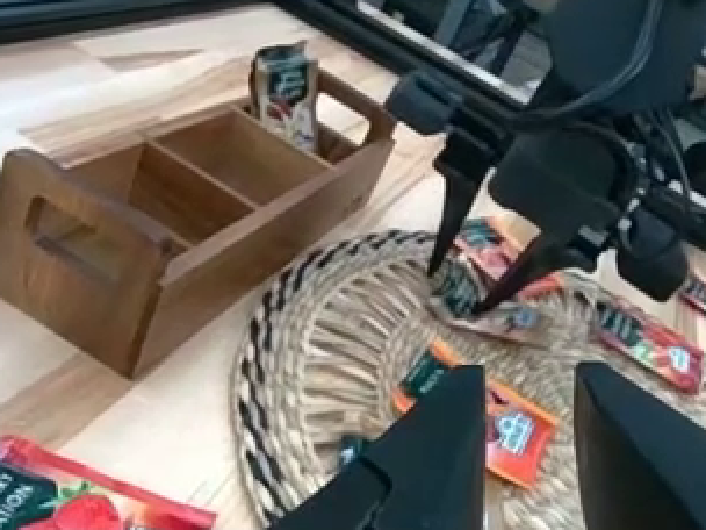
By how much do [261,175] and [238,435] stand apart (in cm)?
17.1

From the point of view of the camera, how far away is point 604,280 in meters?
0.548

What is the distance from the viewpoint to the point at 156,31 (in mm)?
595

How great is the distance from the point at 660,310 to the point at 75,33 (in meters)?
0.464

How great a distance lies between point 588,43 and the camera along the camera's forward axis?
1.004 feet

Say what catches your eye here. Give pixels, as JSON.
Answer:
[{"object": "wooden tray", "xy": [161, 226]}]

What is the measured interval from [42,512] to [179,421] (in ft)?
0.203

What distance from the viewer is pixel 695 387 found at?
0.453 m

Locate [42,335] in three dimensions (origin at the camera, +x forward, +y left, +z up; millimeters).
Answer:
(312, 118, -27)

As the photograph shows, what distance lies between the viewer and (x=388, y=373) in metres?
0.361

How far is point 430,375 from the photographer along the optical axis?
367 mm

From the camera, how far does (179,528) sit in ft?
0.849

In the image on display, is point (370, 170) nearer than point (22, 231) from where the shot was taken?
No

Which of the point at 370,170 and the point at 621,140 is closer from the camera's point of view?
the point at 621,140

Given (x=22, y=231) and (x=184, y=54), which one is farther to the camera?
(x=184, y=54)

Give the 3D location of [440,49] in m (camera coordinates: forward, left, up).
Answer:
(0.838, -0.099, 0.240)

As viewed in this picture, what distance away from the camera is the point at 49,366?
0.985 feet

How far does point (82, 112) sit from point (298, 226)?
0.156m
